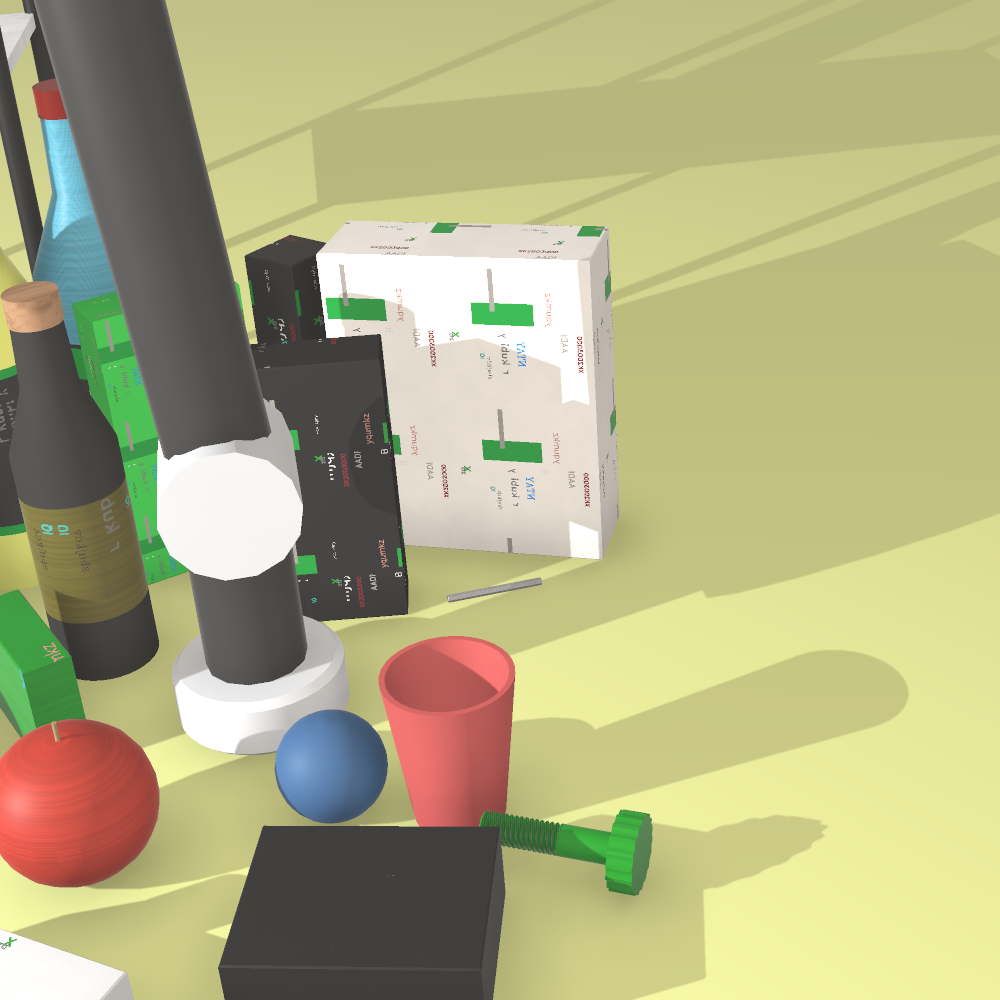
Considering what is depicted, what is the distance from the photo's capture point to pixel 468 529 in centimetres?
105.6

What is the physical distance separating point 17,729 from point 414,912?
31.0 cm

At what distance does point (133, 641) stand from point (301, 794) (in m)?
0.202

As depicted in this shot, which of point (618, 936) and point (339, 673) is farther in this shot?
point (339, 673)

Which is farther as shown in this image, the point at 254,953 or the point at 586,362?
the point at 586,362

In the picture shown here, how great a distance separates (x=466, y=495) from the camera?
1.044 meters

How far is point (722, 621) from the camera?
974 millimetres

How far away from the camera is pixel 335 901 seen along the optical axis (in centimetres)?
72.8

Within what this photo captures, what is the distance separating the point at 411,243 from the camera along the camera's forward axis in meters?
0.990

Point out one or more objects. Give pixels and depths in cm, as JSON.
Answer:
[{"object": "box", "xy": [34, 669], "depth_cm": 85.4}, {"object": "ball", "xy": [331, 766], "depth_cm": 80.5}]

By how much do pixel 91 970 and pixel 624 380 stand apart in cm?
69.5

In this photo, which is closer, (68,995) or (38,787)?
(68,995)

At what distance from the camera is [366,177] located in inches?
68.95

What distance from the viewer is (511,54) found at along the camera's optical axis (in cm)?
216.0

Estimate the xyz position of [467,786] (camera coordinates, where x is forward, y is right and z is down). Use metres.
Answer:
(0.799, -0.016, 0.138)

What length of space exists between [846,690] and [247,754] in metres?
0.328

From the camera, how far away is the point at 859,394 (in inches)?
48.14

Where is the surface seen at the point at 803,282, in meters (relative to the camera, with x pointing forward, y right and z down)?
(1.418, 0.260, -0.186)
